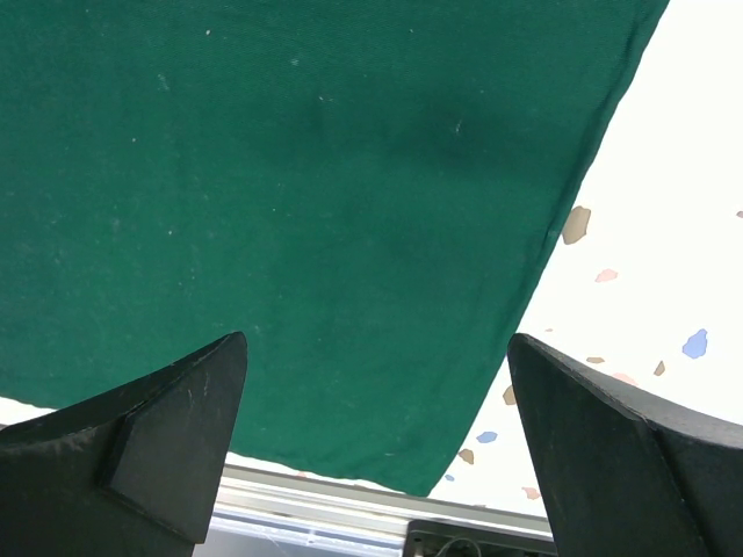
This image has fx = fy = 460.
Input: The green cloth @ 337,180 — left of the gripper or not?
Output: yes
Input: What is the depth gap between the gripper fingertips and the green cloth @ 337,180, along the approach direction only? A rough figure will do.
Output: Still 0.09 metres.
